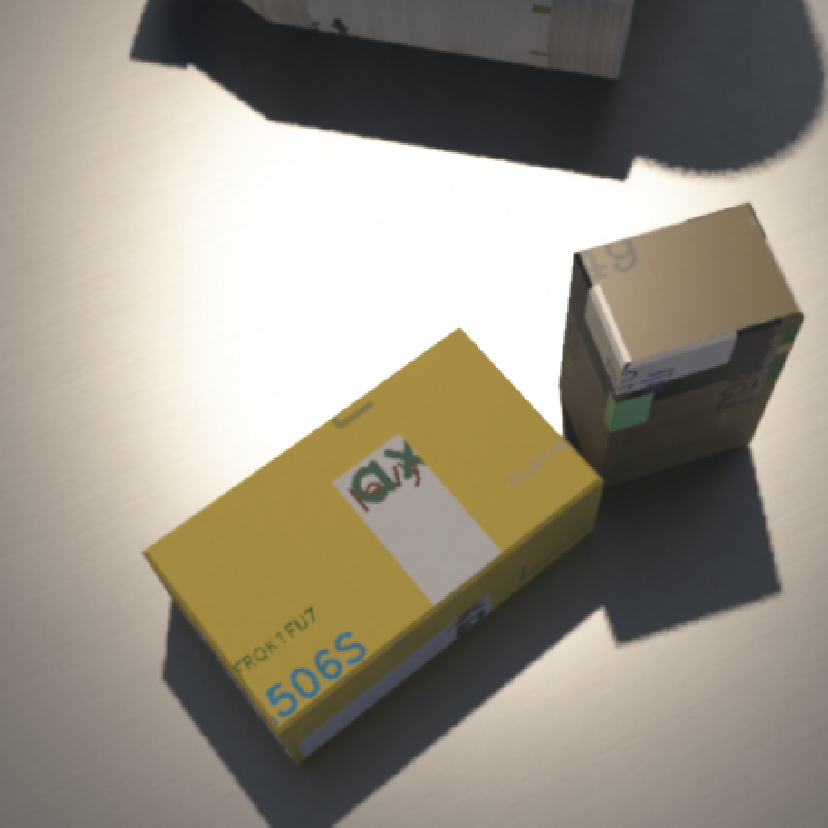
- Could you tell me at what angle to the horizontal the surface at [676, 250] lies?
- 0°.
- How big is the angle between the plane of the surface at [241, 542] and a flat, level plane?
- 0°.
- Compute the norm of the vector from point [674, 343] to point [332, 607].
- 7 cm.
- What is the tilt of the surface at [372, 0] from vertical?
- 8°.
